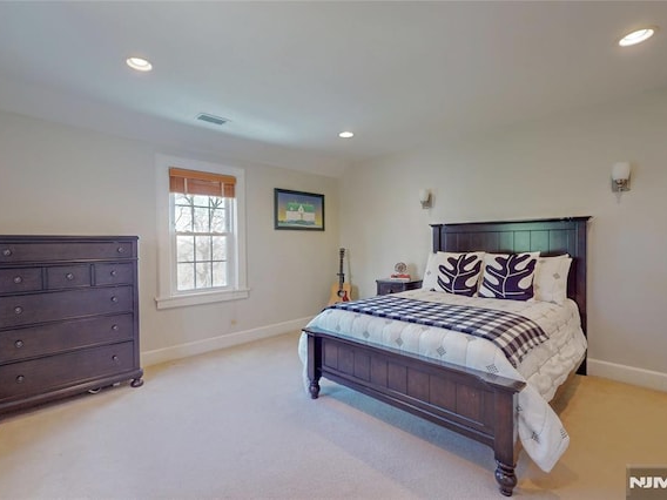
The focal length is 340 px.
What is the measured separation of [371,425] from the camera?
2384 mm

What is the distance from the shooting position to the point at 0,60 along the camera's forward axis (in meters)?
2.25

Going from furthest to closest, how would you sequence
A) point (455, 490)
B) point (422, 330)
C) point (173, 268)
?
1. point (173, 268)
2. point (422, 330)
3. point (455, 490)

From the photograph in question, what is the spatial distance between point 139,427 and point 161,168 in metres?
2.48

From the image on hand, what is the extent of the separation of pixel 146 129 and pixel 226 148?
88cm

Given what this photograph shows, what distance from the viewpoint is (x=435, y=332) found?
2.21 m

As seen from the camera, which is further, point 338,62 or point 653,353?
point 653,353

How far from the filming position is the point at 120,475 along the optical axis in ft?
6.04

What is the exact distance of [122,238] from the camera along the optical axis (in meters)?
2.92

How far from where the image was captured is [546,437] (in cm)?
172

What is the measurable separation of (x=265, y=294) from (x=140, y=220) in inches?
70.9

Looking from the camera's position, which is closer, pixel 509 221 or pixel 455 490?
pixel 455 490

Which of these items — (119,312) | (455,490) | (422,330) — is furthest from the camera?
(119,312)

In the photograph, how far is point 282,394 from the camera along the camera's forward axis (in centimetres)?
284

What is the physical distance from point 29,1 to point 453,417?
10.5ft

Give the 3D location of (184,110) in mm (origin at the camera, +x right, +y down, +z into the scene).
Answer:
(-1366, -1277, 3125)

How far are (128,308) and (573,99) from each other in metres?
4.30

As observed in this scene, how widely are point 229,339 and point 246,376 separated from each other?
1058mm

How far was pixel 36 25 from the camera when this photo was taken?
1886 millimetres

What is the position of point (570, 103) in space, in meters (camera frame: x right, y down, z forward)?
(2.14, -1.33, 3.18)

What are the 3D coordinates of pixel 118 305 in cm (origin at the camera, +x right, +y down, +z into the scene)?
(-185, 48, 291)

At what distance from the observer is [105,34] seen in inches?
78.1

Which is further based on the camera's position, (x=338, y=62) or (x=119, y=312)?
(x=119, y=312)
